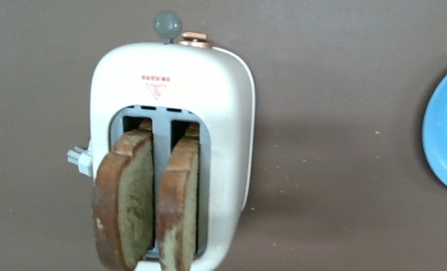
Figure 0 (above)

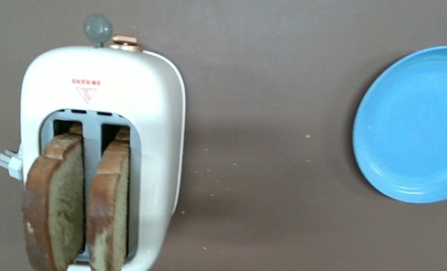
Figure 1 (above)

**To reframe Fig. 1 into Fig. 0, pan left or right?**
Left.

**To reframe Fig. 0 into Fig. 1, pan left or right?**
Right.

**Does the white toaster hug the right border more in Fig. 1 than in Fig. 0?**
No.

